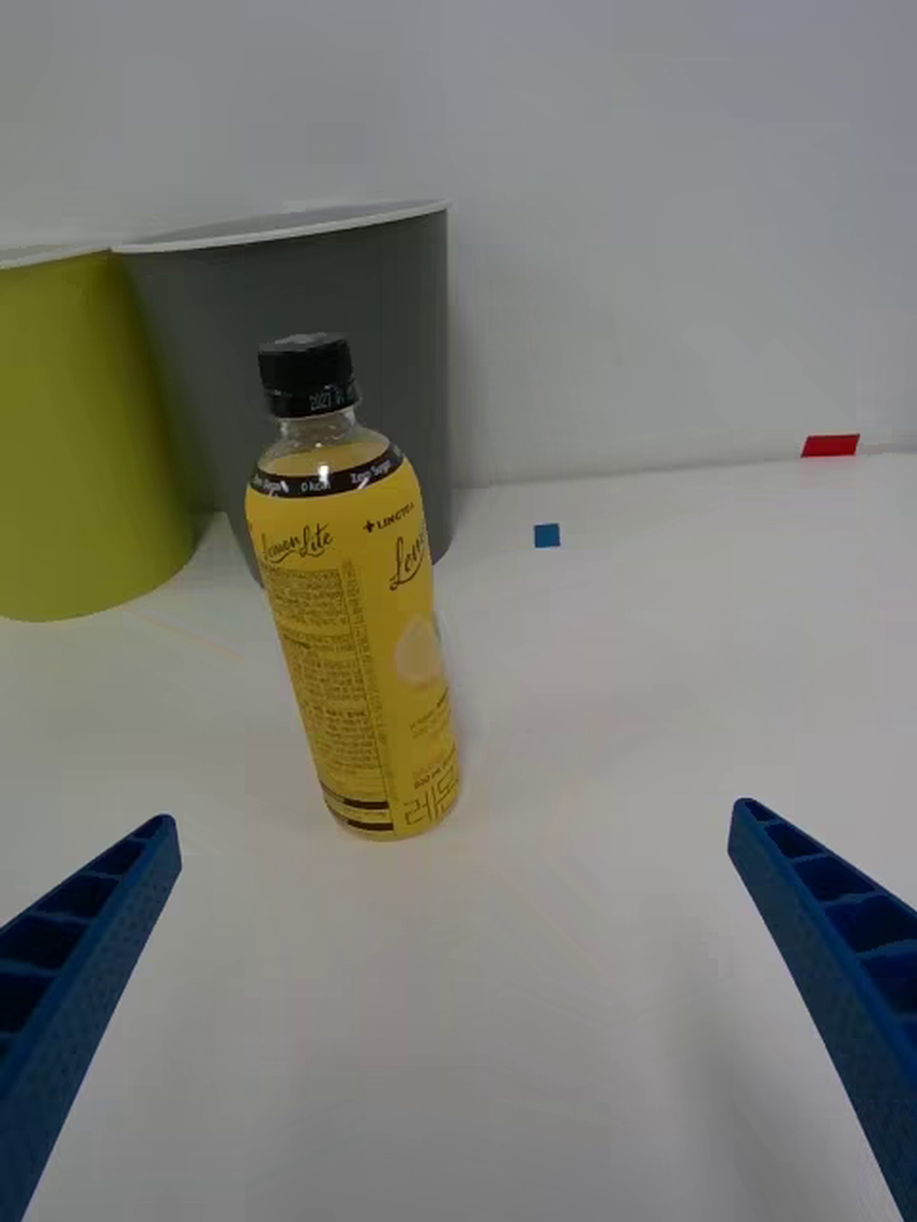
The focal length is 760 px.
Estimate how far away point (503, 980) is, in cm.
26.5
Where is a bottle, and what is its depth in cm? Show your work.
Pixel: (354, 604)
Opposite edges: (270, 598), (431, 574)
Span in pixels = √((431 - 270)² + (598 - 574)²) = 163 px
True span ≈ 5.9 cm
Distance = focal length × true span / span in pixels = 760 × 5.9 / 163 = 27.5 cm
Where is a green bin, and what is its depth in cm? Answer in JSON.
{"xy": [79, 440], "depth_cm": 47.1}
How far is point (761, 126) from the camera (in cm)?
50.3
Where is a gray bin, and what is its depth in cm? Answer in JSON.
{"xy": [405, 335], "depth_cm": 43.4}
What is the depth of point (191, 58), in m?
0.494
